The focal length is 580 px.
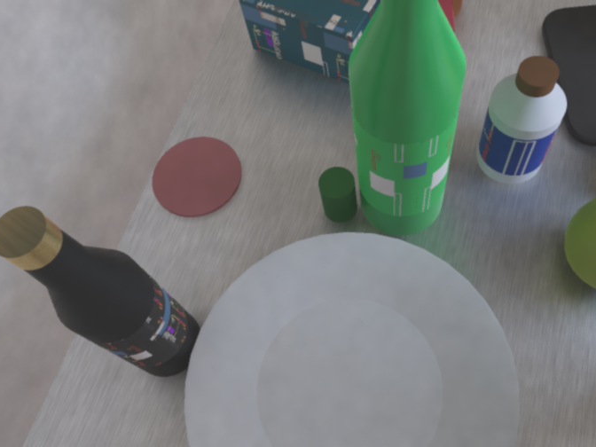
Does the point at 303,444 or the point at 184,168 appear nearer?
the point at 303,444

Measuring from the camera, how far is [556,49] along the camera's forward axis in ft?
1.905

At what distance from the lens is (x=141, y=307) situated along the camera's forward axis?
0.390 metres

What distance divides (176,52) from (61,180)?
28.9 cm

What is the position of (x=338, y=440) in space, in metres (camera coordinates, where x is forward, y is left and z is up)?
(0.455, -0.032, -0.170)

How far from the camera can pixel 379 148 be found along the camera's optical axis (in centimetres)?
40.9

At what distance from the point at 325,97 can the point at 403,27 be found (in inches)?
11.10

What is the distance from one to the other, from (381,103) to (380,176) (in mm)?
89

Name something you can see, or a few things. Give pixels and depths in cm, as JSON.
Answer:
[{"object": "coaster", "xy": [197, 176], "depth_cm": 58.0}, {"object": "bottle", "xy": [521, 121], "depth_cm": 45.7}, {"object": "cylinder", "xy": [338, 194], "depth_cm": 50.0}]

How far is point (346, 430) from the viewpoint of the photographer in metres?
0.458

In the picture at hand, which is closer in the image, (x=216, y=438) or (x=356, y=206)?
(x=216, y=438)

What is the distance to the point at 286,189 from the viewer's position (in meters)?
0.565

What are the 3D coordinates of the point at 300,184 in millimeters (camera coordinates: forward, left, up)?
(565, -2, 37)

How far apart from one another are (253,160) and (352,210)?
0.395ft

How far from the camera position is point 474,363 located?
0.457 m

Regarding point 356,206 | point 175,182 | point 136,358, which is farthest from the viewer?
point 175,182

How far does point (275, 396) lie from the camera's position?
477mm

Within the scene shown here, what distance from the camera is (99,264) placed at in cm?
35.9
